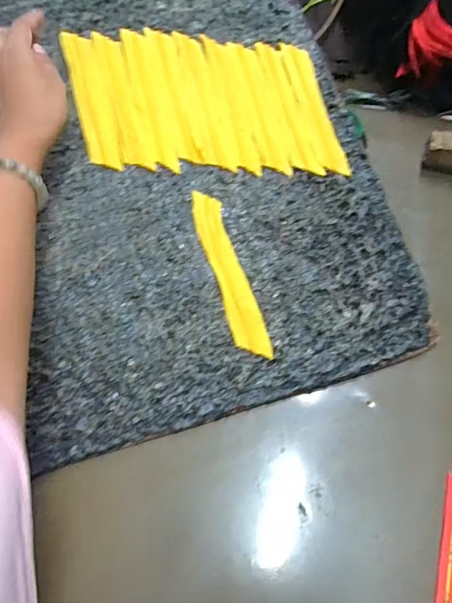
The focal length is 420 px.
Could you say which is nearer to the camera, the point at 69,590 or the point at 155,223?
the point at 69,590

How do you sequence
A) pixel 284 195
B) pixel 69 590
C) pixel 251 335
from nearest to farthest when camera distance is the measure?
pixel 69 590, pixel 251 335, pixel 284 195

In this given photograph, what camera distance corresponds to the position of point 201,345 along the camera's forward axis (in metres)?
0.390

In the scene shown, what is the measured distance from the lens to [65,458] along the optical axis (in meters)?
0.356

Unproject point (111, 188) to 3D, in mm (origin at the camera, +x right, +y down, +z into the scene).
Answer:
(-115, -114, 424)

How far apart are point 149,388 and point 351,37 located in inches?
27.43

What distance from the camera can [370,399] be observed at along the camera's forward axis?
0.392m

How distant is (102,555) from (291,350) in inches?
9.04

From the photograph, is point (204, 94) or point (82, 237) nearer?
point (82, 237)

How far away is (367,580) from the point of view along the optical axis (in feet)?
1.044

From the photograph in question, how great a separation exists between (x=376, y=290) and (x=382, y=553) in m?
0.227

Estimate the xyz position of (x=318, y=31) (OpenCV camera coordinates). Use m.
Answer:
(0.164, -0.476, 0.744)

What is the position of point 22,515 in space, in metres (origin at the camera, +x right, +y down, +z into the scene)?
(-0.097, 0.102, 0.201)

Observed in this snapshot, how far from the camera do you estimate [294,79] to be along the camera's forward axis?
48.2 centimetres

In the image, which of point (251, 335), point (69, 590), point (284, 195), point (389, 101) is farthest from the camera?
point (389, 101)

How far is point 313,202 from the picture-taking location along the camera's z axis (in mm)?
442

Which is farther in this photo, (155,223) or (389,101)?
(389,101)

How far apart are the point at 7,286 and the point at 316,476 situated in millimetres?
280

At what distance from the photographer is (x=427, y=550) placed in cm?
32.6

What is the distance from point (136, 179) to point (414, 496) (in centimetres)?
38.4

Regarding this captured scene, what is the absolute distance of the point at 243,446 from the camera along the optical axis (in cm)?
37.6

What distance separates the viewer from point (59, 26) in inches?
18.66

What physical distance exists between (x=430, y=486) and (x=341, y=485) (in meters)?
0.074
